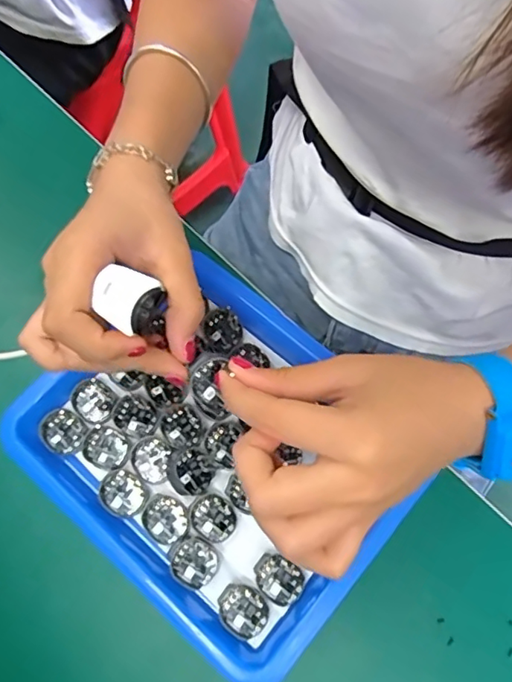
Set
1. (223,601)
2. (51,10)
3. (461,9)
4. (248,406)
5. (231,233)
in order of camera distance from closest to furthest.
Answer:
(461,9)
(248,406)
(223,601)
(231,233)
(51,10)

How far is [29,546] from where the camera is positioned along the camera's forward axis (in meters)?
0.342

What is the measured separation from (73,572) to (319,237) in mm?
280

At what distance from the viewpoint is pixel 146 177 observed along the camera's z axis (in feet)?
0.948

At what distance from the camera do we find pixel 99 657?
33.2 centimetres

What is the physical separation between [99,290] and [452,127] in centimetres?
16.0

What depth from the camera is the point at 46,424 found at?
34.0 cm

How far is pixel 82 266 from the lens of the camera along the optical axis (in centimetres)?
23.4

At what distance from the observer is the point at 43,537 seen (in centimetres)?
34.5

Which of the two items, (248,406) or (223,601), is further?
(223,601)

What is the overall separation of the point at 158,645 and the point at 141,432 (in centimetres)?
13.4

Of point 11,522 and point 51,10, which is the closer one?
point 11,522

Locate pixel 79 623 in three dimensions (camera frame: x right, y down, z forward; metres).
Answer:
(-0.110, 0.175, 0.335)

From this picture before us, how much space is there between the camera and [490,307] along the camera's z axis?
0.376 metres

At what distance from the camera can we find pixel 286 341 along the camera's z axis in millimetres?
371

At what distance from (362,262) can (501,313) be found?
103 millimetres

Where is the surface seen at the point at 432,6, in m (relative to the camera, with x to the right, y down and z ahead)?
(0.064, -0.121, 0.200)

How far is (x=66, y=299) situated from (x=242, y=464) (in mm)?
101

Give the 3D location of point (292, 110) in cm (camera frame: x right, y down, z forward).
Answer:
(3.0, -19.4, 46.2)

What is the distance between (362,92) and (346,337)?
209 millimetres

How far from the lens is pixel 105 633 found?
0.336 metres

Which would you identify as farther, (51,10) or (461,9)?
(51,10)

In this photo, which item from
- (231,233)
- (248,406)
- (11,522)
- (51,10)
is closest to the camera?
(248,406)
